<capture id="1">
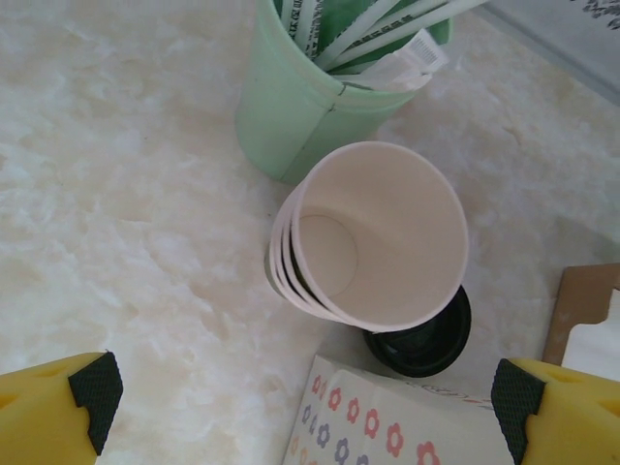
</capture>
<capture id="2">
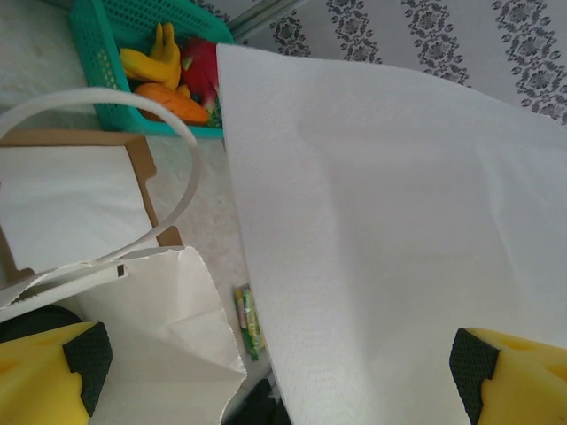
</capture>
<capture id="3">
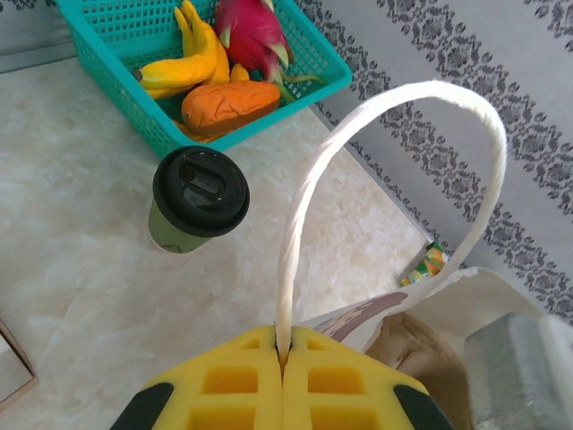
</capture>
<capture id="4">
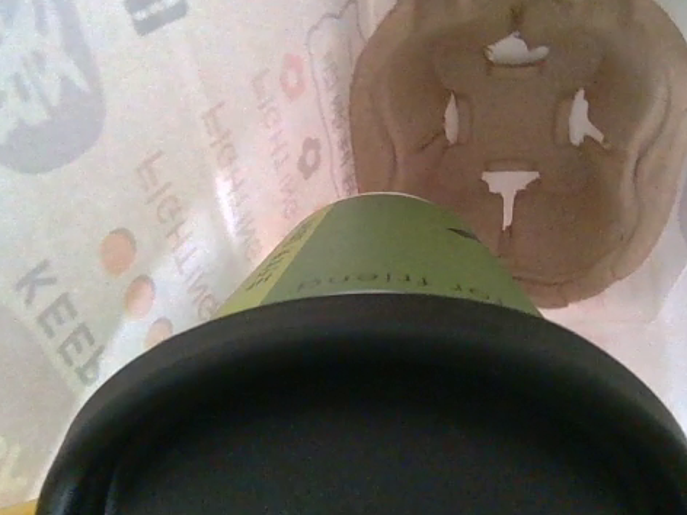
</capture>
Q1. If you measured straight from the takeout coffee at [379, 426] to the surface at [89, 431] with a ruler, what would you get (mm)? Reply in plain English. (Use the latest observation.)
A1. roughly 31 mm

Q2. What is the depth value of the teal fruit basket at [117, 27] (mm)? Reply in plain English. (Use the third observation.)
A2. The camera is 457 mm from the teal fruit basket at [117, 27].

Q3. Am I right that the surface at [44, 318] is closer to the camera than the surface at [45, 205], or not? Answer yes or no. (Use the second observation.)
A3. yes

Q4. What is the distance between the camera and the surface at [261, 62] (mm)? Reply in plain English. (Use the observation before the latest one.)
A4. About 531 mm.

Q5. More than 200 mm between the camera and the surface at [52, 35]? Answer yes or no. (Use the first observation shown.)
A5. yes

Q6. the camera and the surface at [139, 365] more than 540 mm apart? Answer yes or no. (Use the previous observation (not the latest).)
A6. no

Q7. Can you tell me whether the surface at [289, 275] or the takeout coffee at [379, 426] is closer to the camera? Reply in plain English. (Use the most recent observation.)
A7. The takeout coffee at [379, 426] is nearer the lens.

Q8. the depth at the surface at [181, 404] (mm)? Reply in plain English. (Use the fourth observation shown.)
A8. Depth: 61 mm.

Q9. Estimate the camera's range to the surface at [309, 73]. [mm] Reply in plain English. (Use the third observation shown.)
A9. 578 mm.

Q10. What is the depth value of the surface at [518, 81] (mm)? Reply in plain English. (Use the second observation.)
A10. It's 610 mm away.

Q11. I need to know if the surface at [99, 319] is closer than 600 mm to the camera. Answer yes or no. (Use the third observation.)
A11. yes

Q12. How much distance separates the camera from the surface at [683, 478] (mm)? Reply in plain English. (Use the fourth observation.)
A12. About 60 mm.

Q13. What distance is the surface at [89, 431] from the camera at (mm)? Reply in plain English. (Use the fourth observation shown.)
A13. 61 mm from the camera.

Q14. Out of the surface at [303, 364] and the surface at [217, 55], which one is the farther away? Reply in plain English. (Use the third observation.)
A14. The surface at [217, 55].

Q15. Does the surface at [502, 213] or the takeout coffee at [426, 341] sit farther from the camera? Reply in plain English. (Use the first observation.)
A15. The surface at [502, 213] sits farther back.

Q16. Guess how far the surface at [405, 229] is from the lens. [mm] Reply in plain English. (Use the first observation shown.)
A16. Depth: 228 mm.

